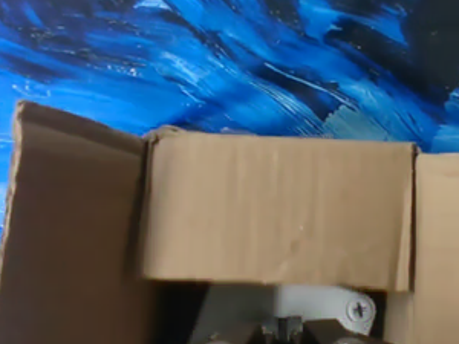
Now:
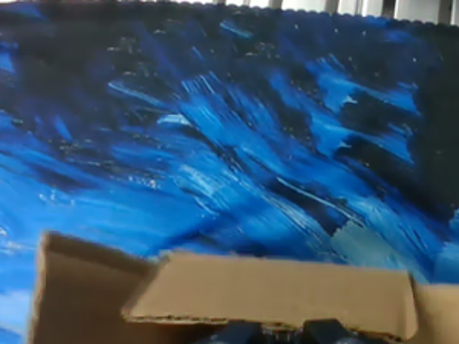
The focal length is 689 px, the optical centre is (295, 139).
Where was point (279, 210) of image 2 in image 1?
[268, 96]
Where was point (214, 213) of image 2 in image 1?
[200, 101]
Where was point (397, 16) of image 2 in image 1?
out of view
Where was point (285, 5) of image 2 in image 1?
out of view
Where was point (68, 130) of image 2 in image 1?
[38, 17]
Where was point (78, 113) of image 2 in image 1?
out of view
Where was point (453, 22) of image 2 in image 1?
out of view
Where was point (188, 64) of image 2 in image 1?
out of view
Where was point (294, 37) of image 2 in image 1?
out of view
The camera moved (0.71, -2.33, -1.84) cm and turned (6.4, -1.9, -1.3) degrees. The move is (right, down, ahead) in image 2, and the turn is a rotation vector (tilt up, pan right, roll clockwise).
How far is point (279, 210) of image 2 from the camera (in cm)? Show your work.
Same point in image 1: (268, 96)
Lens distortion: small
With the camera's turn undone = (268, 96) rotated by (-6.4, 1.9, 1.3) degrees = (291, 173)
Disparity in y = 173 - 210 = -37 px
Pixels from centre = 173 - 139 = 34 px
Depth = (focal length * move down - pixels from centre * move ahead) / disparity = (689 * (-2.33) - 34 * (-1.84)) / (-37) = (-1605.37 - (-62.56)) / (-37) = -1542.81 / (-37) = 41.7 cm
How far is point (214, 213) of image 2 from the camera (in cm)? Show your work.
Same point in image 1: (200, 101)
Lens distortion: small
With the camera's turn undone = (200, 101) rotated by (-6.4, 1.9, 1.3) degrees = (223, 176)
Disparity in y = 176 - 213 = -37 px
Pixels from centre = 176 - 139 = 37 px
Depth = (focal length * move down - pixels from centre * move ahead) / disparity = (689 * (-2.33) - 37 * (-1.84)) / (-37) = (-1605.37 - (-68.08)) / (-37) = -1537.29 / (-37) = 41.5 cm
